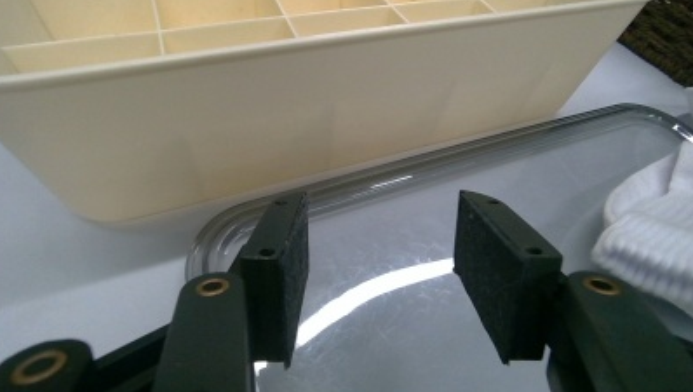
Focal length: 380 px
Relative to the camera, the shiny metal tray at x=498, y=148 sits at a depth of 8 inches.
The spot at x=364, y=72 sits 6 inches from the camera.
From the lens, the cream compartment box at x=324, y=105 is about 6 inches away.
In terms of distance to the camera, between the spot at x=669, y=20 and the spot at x=573, y=358 the larger belongs to the spot at x=669, y=20.
In this image, the depth of the spot at x=274, y=364 is roughly 5 inches.
The estimated depth of the spot at x=300, y=84 from the camera is 5 inches.
The spot at x=361, y=117 is at a depth of 6 inches.
